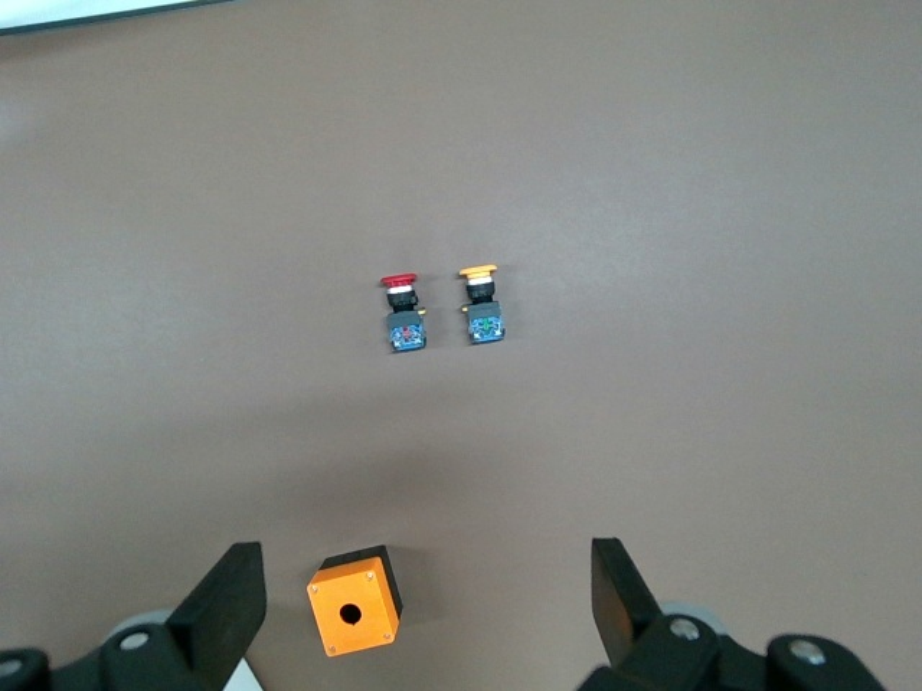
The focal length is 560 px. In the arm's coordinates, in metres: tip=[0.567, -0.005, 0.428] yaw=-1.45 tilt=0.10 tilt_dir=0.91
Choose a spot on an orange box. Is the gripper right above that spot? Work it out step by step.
Orange box: at (353, 596)
Spot straight below the gripper: (478, 384)
Error right in the picture ≈ -0.123 m
Error up in the picture ≈ -0.205 m
Picture right, in the arm's axes = (cos(yaw), sin(yaw)) = (cos(-1.45), sin(-1.45)) = (0.121, -0.993)
Picture up, in the arm's axes = (-sin(yaw), cos(yaw)) = (0.993, 0.121)
Move = error right * picture right + error up * picture up = -0.123 * (0.121, -0.993) + (-0.205) * (0.993, 0.121) = (-0.218, 0.097) m
Target = tip + move = (0.567, -0.005) + (-0.218, 0.097) = (0.349, 0.092) m
Distance to move = sqrt((-0.218)^2 + 0.097^2) = 0.239 m
Lined up (within 0.02 m)? 0.239 >= 0.02, so no
